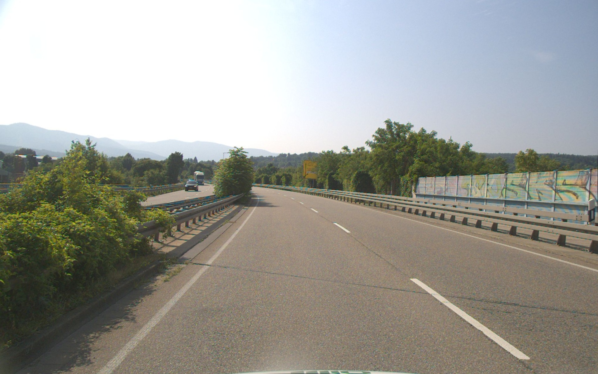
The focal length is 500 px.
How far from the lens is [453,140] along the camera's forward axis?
36226 millimetres

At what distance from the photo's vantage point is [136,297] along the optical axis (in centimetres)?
683

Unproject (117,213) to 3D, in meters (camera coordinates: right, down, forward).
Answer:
(-2.92, 0.43, 7.88)

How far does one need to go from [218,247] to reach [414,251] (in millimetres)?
4624

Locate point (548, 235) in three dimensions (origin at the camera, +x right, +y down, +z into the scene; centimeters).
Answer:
(747, 149, 1534)

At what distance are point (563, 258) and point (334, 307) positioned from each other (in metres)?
6.71

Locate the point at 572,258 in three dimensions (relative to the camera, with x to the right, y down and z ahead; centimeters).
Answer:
(564, 149, 1057)

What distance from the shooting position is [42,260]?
16.7ft

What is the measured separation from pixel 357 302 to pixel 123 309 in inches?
116

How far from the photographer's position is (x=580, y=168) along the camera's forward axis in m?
17.1

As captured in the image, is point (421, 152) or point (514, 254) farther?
point (421, 152)

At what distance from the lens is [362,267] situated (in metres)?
9.37

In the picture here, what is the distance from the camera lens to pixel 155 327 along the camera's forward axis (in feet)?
17.8

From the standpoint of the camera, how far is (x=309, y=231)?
53.6 feet

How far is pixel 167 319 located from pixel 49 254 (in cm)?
144

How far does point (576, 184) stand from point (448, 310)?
13.4m

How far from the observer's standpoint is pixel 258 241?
13.4 m

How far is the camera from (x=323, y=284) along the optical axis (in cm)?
776

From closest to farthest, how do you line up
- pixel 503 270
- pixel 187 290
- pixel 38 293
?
1. pixel 38 293
2. pixel 187 290
3. pixel 503 270

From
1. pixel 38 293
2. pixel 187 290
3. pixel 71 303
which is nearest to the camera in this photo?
pixel 38 293

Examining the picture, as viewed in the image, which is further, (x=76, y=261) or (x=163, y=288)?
(x=163, y=288)

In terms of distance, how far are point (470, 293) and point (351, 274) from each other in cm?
216

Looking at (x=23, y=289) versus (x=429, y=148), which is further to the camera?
(x=429, y=148)
